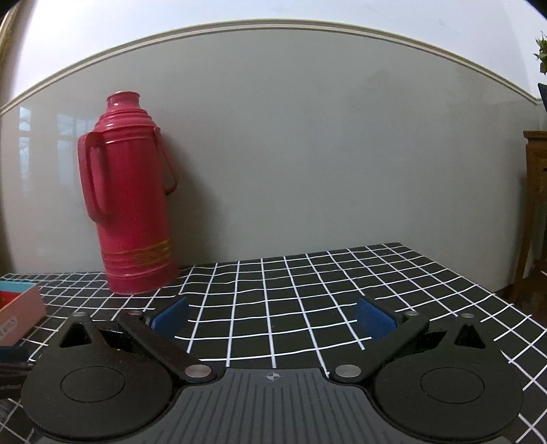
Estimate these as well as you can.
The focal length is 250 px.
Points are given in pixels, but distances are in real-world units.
d(the spot at 422,363, the spot at 254,309) = 30.4 cm
the spot at 254,309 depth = 34.2 cm
depth at the spot at 113,210 = 35.7 cm
depth reading for the spot at 291,73 = 47.7 cm
point-to-point distance the spot at 455,84–the spot at 194,85 = 72.0 cm
the spot at 422,363 z-depth = 5.3 cm
